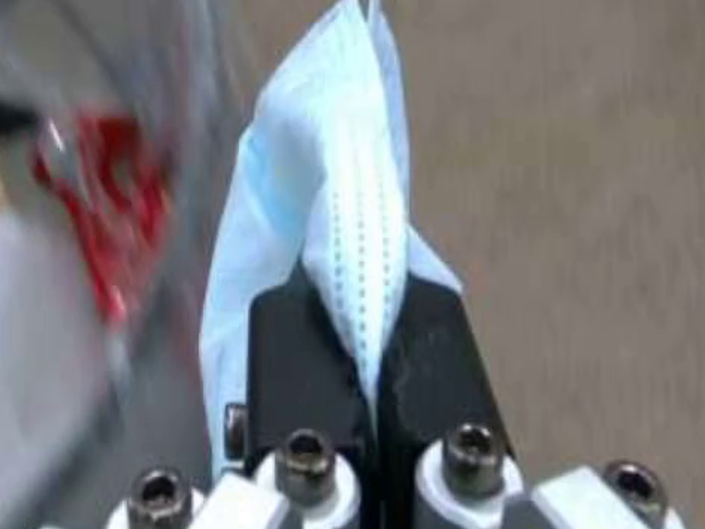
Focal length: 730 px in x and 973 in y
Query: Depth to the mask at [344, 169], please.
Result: 4.6 inches.
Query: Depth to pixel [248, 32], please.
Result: 38.6 inches.
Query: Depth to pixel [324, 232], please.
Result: 4.4 inches.
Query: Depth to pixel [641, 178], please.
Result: 25.4 inches.
